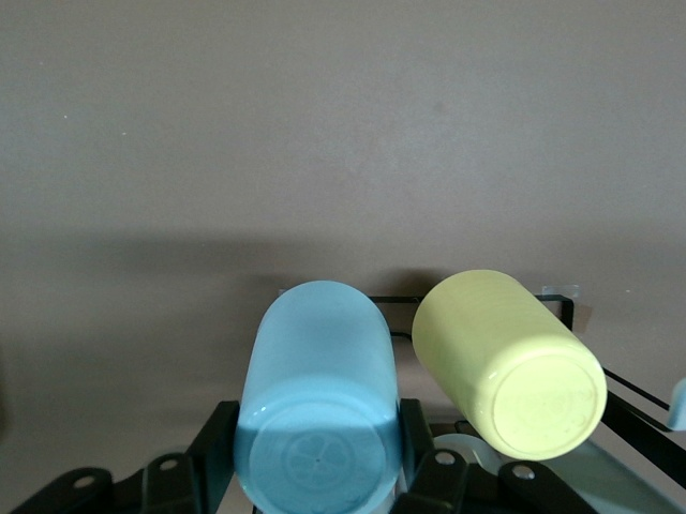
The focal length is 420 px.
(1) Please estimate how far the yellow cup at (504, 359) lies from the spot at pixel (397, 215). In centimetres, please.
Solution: Approx. 16.9 cm.
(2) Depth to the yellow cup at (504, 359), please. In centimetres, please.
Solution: Approx. 16.7 cm.
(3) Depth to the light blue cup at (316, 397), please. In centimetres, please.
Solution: Approx. 12.9 cm.
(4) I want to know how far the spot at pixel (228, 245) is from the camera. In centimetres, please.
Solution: Approx. 31.0 cm.
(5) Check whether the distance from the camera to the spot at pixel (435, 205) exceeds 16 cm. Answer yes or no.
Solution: Yes.
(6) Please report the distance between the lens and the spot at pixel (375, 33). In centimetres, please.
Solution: Approx. 29.3 cm.
